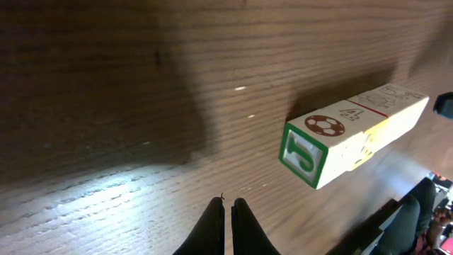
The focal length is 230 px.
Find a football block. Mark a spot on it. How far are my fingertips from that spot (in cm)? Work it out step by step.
Where the fingertips would meet: at (226, 209), depth ≈ 9.5 cm
Football block: at (334, 137), depth ≈ 11.7 cm
Forward = object depth − fingertip depth = 11.7 − 9.5 = 2.2 cm
Right of the fingertips ≈ 5.5 cm
Down from the fingertips ≈ -2.9 cm
Straight-line distance = √(forward² + right² + down²) = √(2.2² + 5.5² + (-2.9)²) = 6.6 cm
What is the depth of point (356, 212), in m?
0.356
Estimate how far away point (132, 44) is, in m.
0.068
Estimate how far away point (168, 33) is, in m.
0.072
